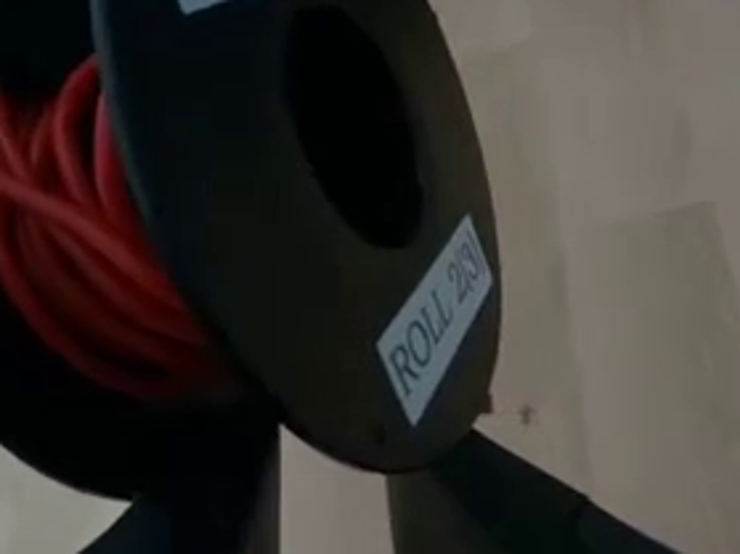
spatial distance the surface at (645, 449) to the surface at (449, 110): 14.6 centimetres
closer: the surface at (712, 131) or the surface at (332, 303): the surface at (332, 303)
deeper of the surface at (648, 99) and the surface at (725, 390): the surface at (648, 99)
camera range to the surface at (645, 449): 22.7 centimetres
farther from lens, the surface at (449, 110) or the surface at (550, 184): the surface at (550, 184)
